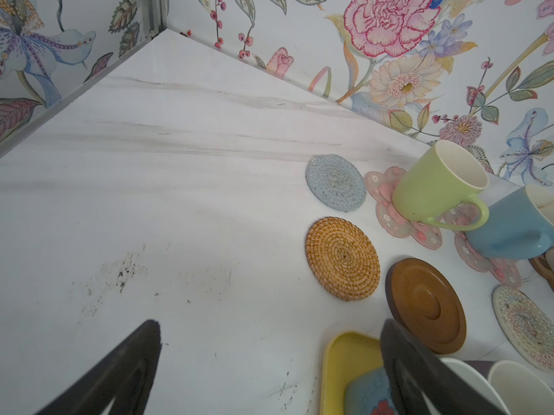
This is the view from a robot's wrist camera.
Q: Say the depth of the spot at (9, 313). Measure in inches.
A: 7.3
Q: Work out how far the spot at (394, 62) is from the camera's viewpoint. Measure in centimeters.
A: 48.3
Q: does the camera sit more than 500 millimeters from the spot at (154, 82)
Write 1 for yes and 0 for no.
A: 0
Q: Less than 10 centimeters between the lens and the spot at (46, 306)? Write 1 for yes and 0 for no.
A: 0
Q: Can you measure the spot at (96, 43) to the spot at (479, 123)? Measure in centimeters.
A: 79.7
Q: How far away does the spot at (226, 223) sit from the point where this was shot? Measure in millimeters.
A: 287
